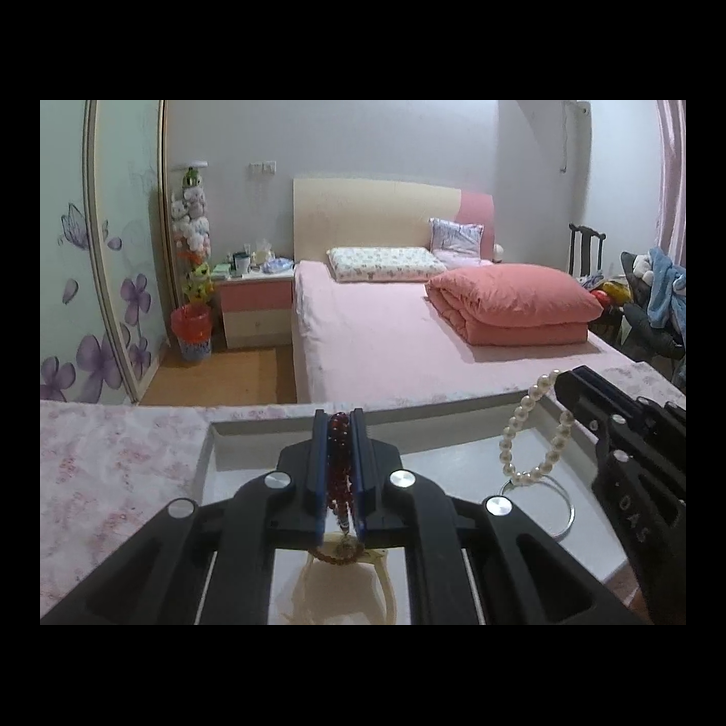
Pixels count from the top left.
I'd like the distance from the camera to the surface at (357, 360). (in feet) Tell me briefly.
Roughly 3.3 ft from the viewpoint.
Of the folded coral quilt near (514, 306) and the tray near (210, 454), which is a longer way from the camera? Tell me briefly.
Probably the folded coral quilt.
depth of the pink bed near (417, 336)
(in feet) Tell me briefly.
The pink bed near (417, 336) sits about 3.8 ft away.
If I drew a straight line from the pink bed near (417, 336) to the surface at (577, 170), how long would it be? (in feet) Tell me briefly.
Best guess: 8.8 ft.
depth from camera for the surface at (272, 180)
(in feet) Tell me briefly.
Roughly 5.6 ft.
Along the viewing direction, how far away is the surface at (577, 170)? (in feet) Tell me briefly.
Roughly 6.7 ft.
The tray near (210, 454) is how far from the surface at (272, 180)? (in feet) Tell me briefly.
Around 6.5 ft, point to point.
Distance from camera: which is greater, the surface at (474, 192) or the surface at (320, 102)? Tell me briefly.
the surface at (474, 192)
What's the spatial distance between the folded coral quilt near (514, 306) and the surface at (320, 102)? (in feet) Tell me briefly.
Around 5.6 ft, point to point.
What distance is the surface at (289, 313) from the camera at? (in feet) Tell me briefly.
I'd say 5.9 ft.
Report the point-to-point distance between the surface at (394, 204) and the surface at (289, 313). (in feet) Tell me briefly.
approx 3.3 ft
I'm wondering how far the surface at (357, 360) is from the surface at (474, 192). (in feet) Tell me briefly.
It's about 5.9 ft.
